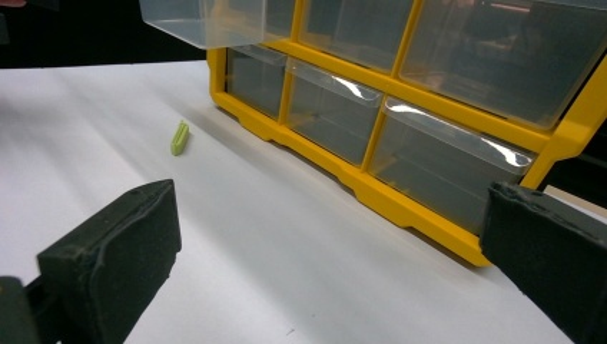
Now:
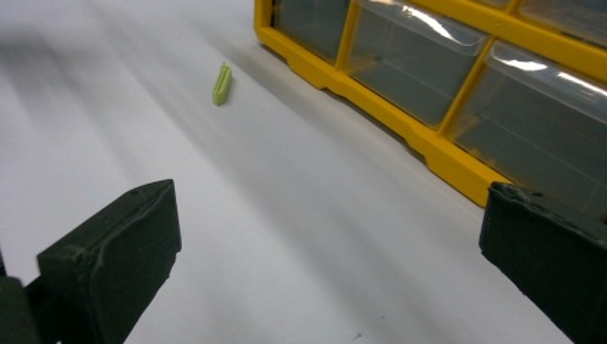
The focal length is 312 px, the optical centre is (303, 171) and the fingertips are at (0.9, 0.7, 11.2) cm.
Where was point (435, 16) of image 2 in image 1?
[347, 80]
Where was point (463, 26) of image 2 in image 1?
[365, 86]
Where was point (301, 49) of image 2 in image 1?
[250, 109]
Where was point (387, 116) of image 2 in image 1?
[321, 159]
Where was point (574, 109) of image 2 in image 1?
[446, 143]
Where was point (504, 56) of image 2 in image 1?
[394, 107]
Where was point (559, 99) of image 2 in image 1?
[435, 136]
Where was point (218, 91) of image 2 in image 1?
[176, 143]
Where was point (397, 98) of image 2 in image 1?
[329, 144]
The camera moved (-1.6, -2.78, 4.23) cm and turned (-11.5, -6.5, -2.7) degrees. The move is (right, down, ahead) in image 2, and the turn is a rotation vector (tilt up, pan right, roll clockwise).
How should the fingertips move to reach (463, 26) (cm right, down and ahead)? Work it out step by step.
In image 1: (365, 86)
Lens distortion: small
Without the rotation = (365, 86) rotated by (11.5, 6.5, 2.7) degrees = (416, 14)
Shift in x = 416 - 463 = -47 px
Pixels from centre = 416 - 303 = 113 px
Depth = (focal length * move right - pixels from centre * move ahead) / shift = (312 * (-1.6) - 113 * 4.23) / (-47) = (-499.2 - 477.99) / (-47) = -977.19 / (-47) = 20.8 cm
Right of the camera: about 10.8 cm
Down from the camera: about -9.8 cm
From the fingertips = (right, down, depth) - fingertips = (10.8, -9.8, 20.8) - (0.9, 0.7, 11.2) = (9.9, -10.5, 9.6) cm
Between the fingers? no
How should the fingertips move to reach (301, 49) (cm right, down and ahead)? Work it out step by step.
In image 1: (250, 109)
Lens distortion: small
Without the rotation = (250, 109) rotated by (11.5, 6.5, 2.7) degrees = (288, 40)
Shift in x = 288 - 301 = -13 px
Pixels from centre = 288 - 303 = -15 px
Depth = (focal length * move right - pixels from centre * move ahead) / shift = (312 * (-1.6) - (-15) * 4.23) / (-13) = (-499.2 - (-63.45)) / (-13) = -435.75 / (-13) = 33.5 cm
Right of the camera = (x - centre x) * depth / focal length = (301 - 303) * 33.5 / 312 = -0.2 cm
Down from the camera = (y - centre y) * depth / focal length = (49 - 171) * 33.5 / 312 = -13.1 cm
From the fingertips = (right, down, depth) - fingertips = (-0.2, -13.1, 33.5) - (0.9, 0.7, 11.2) = (-1.1, -13.8, 22.3) cm
Between the fingers? no
